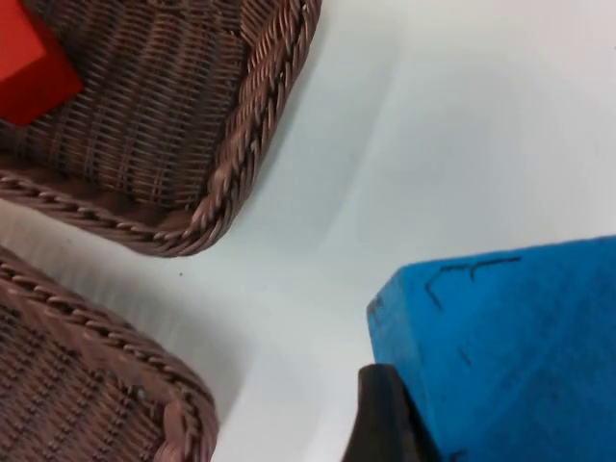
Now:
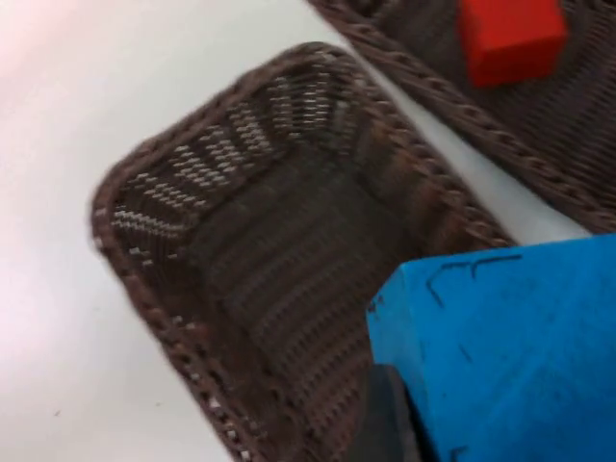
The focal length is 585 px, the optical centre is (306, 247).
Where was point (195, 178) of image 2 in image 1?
out of view
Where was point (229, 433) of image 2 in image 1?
out of view
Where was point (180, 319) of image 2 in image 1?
out of view
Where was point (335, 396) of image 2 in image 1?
out of view
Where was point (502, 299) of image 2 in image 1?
moved
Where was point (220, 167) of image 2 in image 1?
out of view
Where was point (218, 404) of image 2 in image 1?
out of view
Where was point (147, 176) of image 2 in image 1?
out of view
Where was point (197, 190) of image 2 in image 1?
out of view
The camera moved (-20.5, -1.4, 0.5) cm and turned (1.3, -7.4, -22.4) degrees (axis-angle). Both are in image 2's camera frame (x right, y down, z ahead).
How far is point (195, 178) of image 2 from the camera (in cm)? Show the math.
Match in image 1: out of view, so can't triangulate
Depth by eye ≈ 37.4 cm
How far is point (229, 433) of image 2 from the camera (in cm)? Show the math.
Match in image 1: out of view, so can't triangulate
Depth by eye ≈ 31.1 cm
